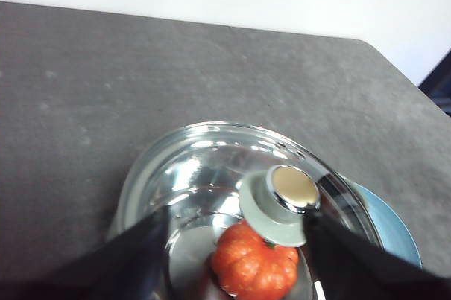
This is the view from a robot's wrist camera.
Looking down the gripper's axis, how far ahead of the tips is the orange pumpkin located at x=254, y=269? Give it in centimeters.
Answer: Roughly 12.6 cm.
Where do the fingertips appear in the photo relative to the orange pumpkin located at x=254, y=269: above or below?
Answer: The fingertips appear above the orange pumpkin located at x=254, y=269 in the photo.
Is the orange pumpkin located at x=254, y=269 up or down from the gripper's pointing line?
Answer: Move the gripper down.
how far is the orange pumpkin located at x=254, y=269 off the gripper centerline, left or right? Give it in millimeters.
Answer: Maybe 15 mm right.
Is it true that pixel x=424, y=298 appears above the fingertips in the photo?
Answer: No.
